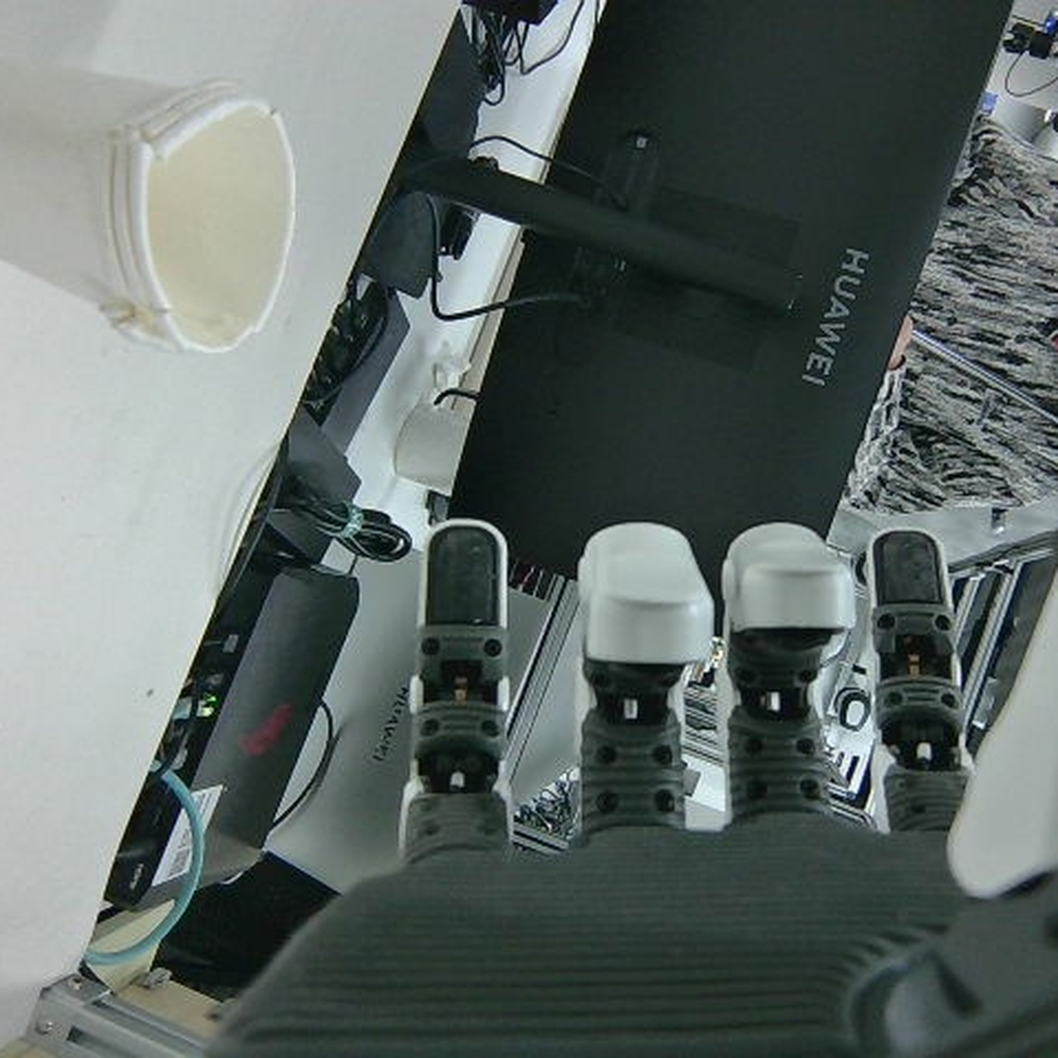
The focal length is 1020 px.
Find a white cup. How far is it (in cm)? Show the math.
Pixel: (139, 197)
Endpoints: (104, 310), (131, 81)
Apparent span = √((131 − 104)² + (310 − 81)²) = 231 px
Real span ≈ 8.1 cm
Depth = focal length × real span ÷ apparent span = 1020 × 8.1 ÷ 231 = 35.8 cm
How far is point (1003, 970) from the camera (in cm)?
8.2
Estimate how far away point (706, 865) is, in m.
0.11
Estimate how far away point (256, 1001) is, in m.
0.10
